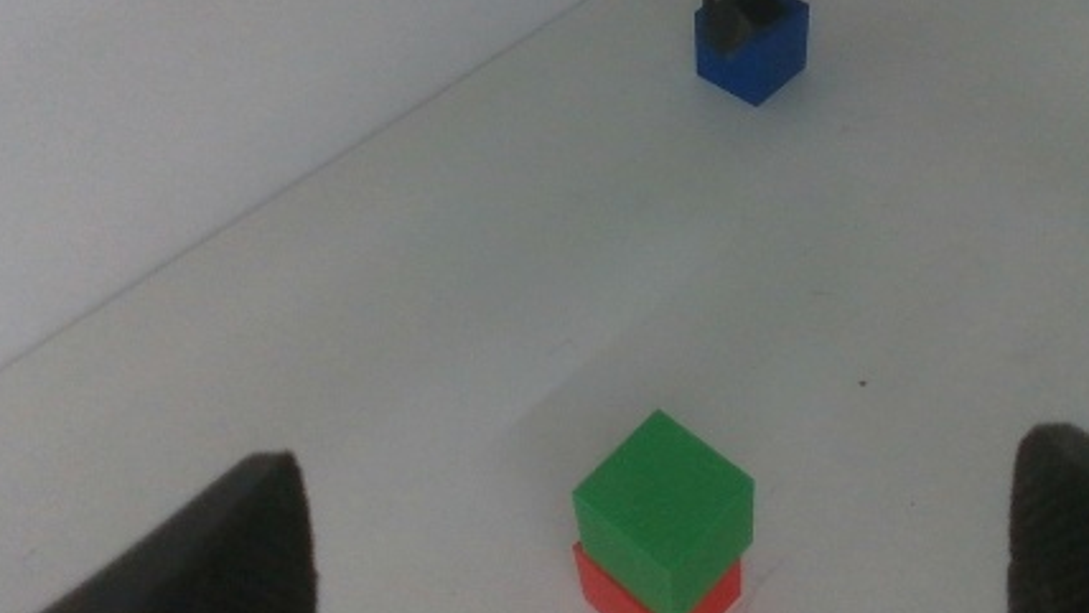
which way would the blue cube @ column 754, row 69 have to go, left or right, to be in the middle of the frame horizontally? Left.
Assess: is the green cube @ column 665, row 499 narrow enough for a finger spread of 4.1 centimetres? No.
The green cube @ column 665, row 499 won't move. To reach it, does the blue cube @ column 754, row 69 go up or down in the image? Down.
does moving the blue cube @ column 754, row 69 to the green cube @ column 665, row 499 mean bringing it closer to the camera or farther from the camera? Closer.
